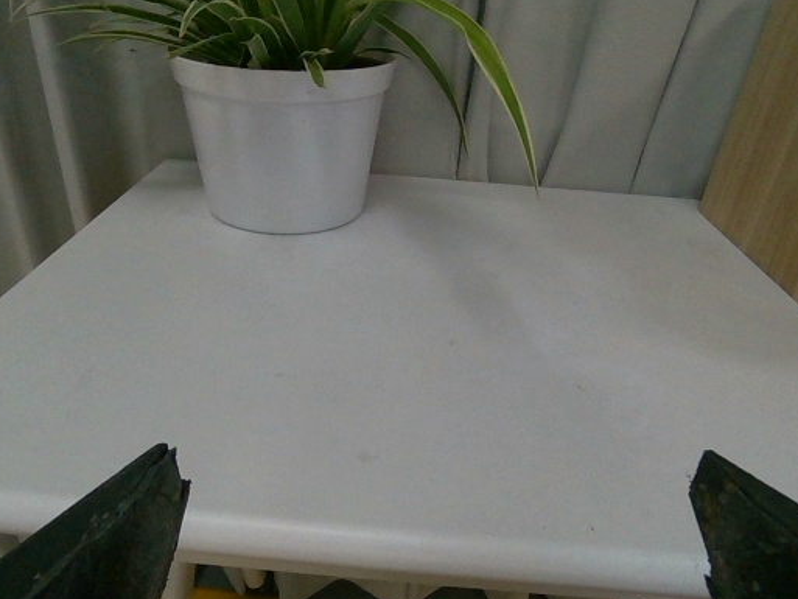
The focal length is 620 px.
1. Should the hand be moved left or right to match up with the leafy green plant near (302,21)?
Left.
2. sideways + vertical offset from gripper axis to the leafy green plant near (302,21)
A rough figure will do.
Left: 6 centimeters, up: 5 centimeters.
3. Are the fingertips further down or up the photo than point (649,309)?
Down.
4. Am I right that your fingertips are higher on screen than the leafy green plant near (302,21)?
No.
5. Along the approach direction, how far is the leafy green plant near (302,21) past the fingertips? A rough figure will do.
Roughly 40 centimeters.
